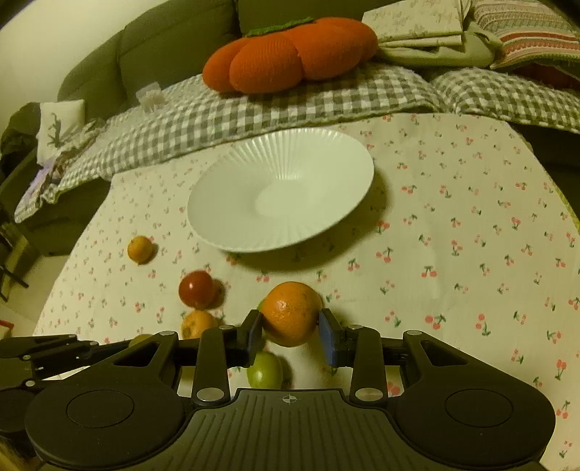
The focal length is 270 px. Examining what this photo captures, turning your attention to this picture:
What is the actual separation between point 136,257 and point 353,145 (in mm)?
302

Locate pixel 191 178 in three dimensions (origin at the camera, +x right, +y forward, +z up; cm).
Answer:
(-16.4, 41.3, 11.9)

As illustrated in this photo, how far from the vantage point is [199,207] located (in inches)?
11.53

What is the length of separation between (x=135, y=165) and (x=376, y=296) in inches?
21.62

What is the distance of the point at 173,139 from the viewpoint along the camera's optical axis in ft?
1.53

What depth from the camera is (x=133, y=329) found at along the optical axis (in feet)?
0.84

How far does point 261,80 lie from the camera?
0.38 m

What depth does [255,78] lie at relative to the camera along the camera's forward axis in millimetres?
378

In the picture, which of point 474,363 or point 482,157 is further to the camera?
point 482,157

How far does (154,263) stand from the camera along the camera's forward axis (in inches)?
12.29

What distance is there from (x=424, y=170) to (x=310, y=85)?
0.878 ft

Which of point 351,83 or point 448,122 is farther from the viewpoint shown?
point 351,83

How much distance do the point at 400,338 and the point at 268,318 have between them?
11.0cm

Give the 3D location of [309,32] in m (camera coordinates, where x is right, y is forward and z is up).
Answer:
(0.032, 0.349, 0.370)

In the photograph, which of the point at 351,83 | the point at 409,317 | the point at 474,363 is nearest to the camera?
the point at 474,363

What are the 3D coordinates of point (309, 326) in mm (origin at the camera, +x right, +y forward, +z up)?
(10, 136, -39)

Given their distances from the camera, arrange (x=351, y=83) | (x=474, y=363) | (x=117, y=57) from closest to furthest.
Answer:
(x=474, y=363)
(x=351, y=83)
(x=117, y=57)

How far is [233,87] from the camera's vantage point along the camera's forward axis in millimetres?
426

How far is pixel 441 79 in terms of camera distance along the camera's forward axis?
0.42 m

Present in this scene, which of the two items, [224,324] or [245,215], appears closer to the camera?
[224,324]

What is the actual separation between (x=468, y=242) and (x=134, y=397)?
0.880ft

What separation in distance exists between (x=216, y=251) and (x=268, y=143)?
16.8 cm

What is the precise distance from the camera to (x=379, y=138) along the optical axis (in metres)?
0.35
